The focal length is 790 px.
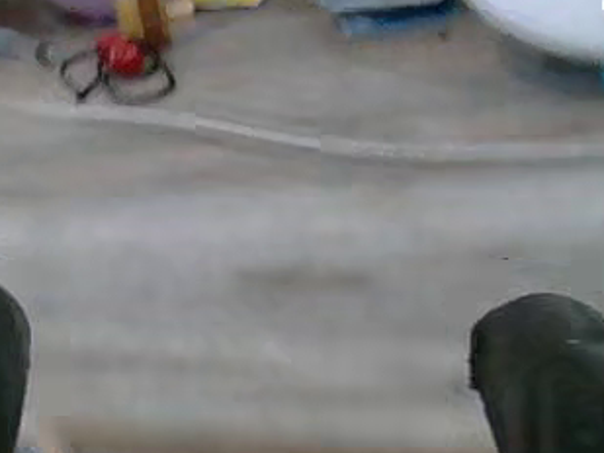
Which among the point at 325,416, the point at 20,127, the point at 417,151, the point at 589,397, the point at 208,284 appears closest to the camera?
the point at 589,397

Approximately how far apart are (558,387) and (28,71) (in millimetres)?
402

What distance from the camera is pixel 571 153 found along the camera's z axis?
280 mm

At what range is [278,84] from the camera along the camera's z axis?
36.6 cm

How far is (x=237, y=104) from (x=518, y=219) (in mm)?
148

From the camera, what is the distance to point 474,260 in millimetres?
234

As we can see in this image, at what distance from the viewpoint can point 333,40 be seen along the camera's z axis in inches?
15.89

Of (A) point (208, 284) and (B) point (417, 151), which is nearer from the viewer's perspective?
(A) point (208, 284)

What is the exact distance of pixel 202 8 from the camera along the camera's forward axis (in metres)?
0.474

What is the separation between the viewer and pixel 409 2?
411mm

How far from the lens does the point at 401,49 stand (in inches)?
15.04

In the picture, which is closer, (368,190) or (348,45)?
(368,190)

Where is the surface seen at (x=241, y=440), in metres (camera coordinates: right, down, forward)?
(-0.014, 0.050, 0.182)

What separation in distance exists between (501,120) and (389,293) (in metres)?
0.110

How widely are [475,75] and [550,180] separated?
9.2 centimetres

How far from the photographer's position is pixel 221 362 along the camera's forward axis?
20.7 cm

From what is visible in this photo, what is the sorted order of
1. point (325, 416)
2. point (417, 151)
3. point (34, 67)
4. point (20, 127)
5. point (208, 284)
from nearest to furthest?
point (325, 416) → point (208, 284) → point (417, 151) → point (20, 127) → point (34, 67)

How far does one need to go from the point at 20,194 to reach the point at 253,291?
125mm

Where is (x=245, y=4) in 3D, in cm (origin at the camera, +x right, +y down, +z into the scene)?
(-3.4, -12.8, 46.9)

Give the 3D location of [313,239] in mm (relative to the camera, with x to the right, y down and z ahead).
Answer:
(3, 4, 253)

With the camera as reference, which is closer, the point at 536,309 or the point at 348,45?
the point at 536,309

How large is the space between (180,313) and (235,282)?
20mm

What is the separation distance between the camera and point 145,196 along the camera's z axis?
0.290m
